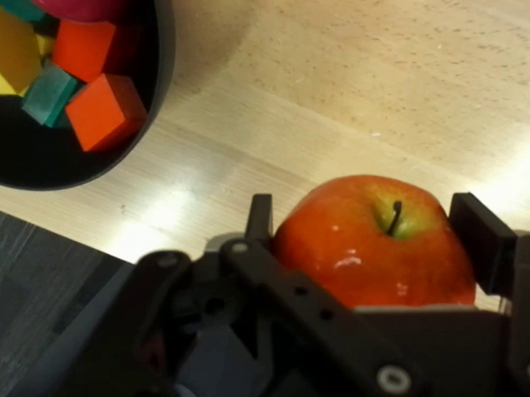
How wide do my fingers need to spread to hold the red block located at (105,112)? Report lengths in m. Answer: 0.042 metres
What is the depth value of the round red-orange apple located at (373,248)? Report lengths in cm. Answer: 13.2 centimetres
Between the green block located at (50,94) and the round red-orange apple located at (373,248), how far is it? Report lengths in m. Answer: 0.201 metres
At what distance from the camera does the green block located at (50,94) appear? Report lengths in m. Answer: 0.225 metres
